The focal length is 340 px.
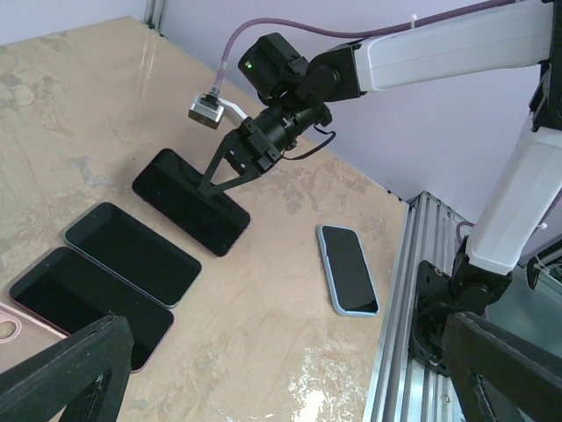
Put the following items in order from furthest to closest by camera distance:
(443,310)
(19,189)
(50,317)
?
(443,310), (19,189), (50,317)

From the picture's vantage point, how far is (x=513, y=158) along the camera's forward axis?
384 millimetres

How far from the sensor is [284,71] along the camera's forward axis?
0.435 metres

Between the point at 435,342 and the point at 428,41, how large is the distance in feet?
1.348

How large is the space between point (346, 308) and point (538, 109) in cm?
32.2

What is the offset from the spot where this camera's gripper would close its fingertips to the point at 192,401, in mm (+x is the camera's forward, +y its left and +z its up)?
(241, 90, -153)

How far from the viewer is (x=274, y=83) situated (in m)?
0.448

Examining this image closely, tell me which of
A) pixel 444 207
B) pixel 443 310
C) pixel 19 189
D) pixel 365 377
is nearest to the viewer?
pixel 19 189

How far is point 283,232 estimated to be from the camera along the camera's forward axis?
1.731 ft

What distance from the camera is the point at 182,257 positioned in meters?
0.418

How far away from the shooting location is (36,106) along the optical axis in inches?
18.39

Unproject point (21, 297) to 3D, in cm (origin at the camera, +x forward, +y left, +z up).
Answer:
(31.9, 24.5, -8.0)

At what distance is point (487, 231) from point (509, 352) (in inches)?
16.25

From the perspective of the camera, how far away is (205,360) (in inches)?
14.41

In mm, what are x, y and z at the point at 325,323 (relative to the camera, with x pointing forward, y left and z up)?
(461, -58, -150)

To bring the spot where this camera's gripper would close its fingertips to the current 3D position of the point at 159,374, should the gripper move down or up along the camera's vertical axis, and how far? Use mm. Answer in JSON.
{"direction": "down", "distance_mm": 127}

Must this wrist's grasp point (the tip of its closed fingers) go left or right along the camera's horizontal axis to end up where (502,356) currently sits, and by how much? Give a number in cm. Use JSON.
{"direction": "right", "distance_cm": 4.4}

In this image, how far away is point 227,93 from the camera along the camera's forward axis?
0.691 m

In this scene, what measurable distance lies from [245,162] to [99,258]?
0.198 m

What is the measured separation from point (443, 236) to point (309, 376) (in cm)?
46.0

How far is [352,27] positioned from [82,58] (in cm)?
47.8

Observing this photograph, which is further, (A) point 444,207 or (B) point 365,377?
(A) point 444,207

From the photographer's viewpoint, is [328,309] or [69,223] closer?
[69,223]

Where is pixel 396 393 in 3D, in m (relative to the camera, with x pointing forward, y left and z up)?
(0.444, -0.149, -0.236)

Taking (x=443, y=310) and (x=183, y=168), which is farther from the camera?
(x=443, y=310)

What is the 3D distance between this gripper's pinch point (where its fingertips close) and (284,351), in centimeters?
34.3

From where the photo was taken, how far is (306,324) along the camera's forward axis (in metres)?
0.447
